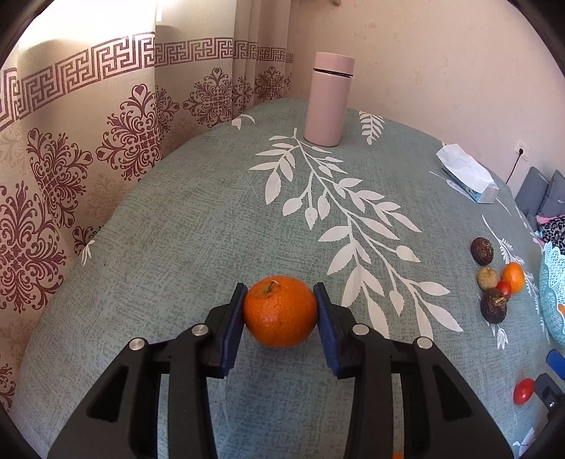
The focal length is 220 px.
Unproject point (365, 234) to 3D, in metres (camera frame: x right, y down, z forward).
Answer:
(0.084, 0.001, 0.203)

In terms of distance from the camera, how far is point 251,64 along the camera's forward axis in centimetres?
43.2

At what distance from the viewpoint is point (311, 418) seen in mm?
90

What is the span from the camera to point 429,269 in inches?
7.01

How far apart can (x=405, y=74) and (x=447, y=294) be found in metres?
1.096

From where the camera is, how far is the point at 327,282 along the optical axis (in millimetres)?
162

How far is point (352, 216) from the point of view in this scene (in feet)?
0.712

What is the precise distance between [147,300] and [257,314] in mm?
82

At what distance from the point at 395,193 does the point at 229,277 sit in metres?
0.234

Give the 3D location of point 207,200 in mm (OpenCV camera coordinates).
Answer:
(-69, -32, 198)

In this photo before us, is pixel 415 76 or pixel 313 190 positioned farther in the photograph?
pixel 415 76

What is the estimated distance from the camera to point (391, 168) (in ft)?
1.004

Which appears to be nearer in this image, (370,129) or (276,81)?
(370,129)

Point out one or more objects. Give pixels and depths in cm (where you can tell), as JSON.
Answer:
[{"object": "mandarin", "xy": [281, 313], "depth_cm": 9.3}, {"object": "pink flask", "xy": [328, 99], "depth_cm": 28.7}, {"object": "patterned curtain", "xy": [88, 170]}]

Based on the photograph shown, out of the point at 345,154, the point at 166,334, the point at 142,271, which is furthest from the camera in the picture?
the point at 345,154

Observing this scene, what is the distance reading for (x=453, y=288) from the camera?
16.1 cm

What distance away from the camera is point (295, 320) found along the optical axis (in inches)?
3.67

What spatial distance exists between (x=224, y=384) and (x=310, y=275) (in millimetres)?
101
